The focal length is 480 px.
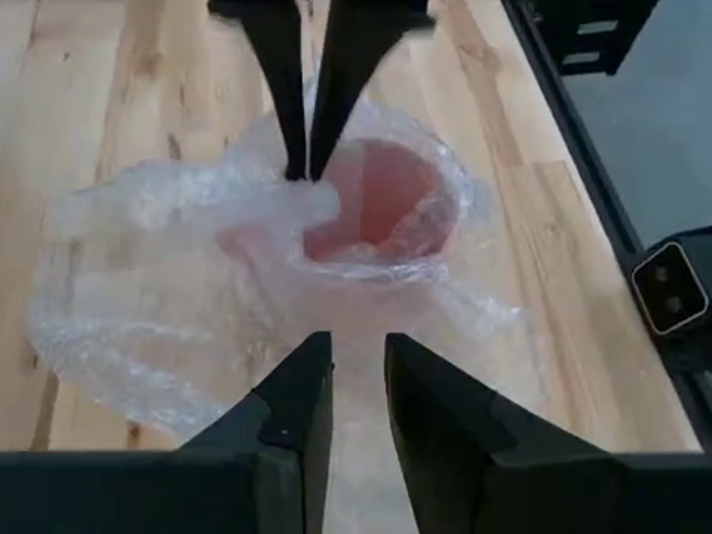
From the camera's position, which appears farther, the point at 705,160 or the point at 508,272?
the point at 705,160

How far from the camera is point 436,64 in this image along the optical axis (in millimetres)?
424

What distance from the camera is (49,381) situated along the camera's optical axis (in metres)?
0.279

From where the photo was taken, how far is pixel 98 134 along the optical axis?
38.2 cm

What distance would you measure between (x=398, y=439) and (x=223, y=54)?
428 mm

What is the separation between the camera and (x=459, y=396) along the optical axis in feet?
0.246

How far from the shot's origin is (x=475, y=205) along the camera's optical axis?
347 mm

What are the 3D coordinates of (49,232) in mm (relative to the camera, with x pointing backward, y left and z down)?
(-334, 224, -26)

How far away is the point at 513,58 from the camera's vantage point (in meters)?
0.429

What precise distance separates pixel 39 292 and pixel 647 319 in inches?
15.34

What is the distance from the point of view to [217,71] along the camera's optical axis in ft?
1.377

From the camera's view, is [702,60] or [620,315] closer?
[620,315]

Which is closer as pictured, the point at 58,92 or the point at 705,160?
the point at 58,92

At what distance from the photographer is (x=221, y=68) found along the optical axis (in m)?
0.422

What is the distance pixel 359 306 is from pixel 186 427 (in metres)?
0.127

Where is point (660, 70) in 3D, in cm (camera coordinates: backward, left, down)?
(-160.5, -96.9, -62.7)

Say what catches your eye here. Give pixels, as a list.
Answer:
- pink mug (381, 208)
- bubble wrap (303, 189)

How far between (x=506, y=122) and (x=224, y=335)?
0.272m
